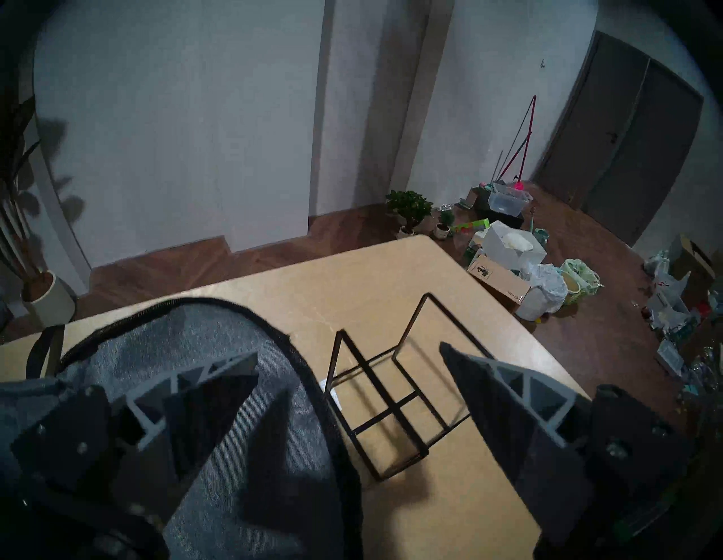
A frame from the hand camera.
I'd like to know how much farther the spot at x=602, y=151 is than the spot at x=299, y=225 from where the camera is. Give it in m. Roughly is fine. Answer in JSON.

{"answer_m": 0.9}

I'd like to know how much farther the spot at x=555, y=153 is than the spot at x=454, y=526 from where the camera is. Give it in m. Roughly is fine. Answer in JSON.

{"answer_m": 2.9}

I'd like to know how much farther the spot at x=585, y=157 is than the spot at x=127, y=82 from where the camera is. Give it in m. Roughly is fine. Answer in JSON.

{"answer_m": 1.9}

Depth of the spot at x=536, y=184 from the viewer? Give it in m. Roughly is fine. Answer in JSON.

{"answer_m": 3.4}

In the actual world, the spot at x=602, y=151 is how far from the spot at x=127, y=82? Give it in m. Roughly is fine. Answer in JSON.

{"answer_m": 4.2}

